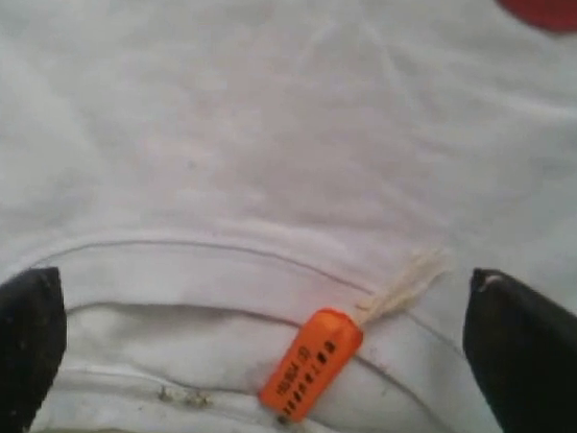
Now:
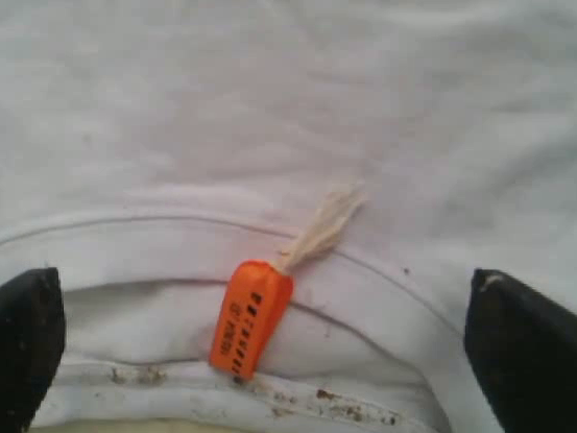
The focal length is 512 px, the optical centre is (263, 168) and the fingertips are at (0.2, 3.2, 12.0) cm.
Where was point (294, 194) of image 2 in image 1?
[379, 251]
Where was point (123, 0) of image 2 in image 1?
[258, 47]
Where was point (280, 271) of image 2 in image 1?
[357, 325]
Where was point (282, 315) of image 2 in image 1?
[344, 367]
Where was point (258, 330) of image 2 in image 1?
[323, 378]
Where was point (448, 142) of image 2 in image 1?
[538, 228]
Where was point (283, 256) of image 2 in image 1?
[361, 310]
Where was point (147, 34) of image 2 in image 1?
[271, 81]
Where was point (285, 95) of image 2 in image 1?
[388, 157]
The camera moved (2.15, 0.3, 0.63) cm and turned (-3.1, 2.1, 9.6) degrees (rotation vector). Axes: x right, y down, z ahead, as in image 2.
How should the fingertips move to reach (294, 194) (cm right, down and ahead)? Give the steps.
Same point in image 1: (379, 251)
Lens distortion: small
Without the rotation = (379, 251) rotated by (3.1, -2.1, -9.6) degrees = (369, 204)
Disparity in x = 369 − 294 = 75 px
Pixels from centre = 369 − 263 = 106 px
Depth = (focal length × move right − pixels from centre × move ahead) / disparity = (512 × 2.15 − 106 × 0.63) / 75 = (1100.8 − 66.78) / 75 = 1034.02 / 75 = 13.8 cm
Right of the camera = (x − centre x) × depth / focal length = (294 − 263) × 13.8 / 512 = 0.8 cm
Down from the camera = (y − centre y) × depth / focal length = (194 − 168) × 13.8 / 512 = 0.7 cm
From the fingertips = (right, down, depth) − fingertips = (0.8, 0.7, 13.8) − (0.2, 3.2, 12.0) = (0.6, -2.5, 1.8) cm
Is that point where the fingertips would close? no
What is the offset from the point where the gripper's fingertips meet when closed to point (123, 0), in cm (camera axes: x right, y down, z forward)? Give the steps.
Same point in image 1: (258, 47)
Lens distortion: small
Without the rotation = (258, 47) rotated by (3.1, -2.1, -9.6) degrees = (216, 21)
Disparity in x = 216 − 123 = 93 px
Pixels from centre = 216 − 263 = -47 px
Depth = (focal length × move right − pixels from centre × move ahead) / disparity = (512 × 2.15 − (-47) × 0.63) / 93 = (1100.8 − (-29.61)) / 93 = 1130.41 / 93 = 12.2 cm
Right of the camera = (x − centre x) × depth / focal length = (123 − 263) × 12.2 / 512 = -3.3 cm
Down from the camera = (y − centre y) × depth / focal length = (0 − 168) × 12.2 / 512 = -4.0 cm
From the fingertips = (right, down, depth) − fingertips = (-3.3, -4.0, 12.2) − (0.2, 3.2, 12.0) = (-3.5, -7.2, 0.2) cm
Is that point where the fingertips would close? no
